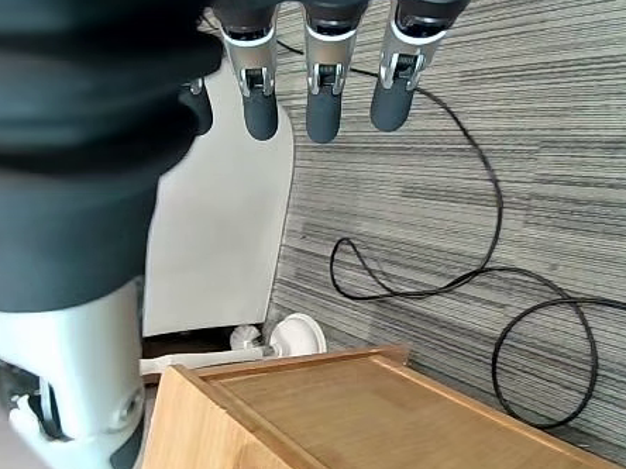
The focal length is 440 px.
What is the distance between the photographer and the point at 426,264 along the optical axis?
2.349ft

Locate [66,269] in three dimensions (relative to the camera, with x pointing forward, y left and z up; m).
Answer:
(0.064, 0.037, -0.005)

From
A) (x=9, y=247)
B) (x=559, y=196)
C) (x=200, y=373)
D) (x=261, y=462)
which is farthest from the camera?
(x=559, y=196)

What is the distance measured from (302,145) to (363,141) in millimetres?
147

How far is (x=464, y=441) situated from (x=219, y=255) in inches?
20.69

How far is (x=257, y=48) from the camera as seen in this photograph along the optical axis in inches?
5.74

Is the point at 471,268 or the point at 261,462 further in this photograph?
the point at 471,268

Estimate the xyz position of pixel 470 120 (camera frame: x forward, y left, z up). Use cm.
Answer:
(69.3, -23.4, 17.2)

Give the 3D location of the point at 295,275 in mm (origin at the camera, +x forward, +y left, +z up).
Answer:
(892, 37, -82)

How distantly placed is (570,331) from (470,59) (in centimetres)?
41.3

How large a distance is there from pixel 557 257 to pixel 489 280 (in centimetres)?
9.0

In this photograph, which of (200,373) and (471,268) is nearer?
(200,373)

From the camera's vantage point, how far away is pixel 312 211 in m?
0.879

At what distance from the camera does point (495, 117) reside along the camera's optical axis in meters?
0.668

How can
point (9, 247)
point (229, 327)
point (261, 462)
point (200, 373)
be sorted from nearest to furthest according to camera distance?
1. point (9, 247)
2. point (261, 462)
3. point (200, 373)
4. point (229, 327)

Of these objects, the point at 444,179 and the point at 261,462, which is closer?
the point at 261,462

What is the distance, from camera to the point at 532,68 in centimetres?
64.1

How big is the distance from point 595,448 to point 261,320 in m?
0.584

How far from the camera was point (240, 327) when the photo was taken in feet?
2.886

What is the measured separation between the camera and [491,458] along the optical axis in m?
0.409

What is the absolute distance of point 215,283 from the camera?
2.694ft

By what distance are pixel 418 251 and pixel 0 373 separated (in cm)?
69.1

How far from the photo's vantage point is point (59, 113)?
51 millimetres
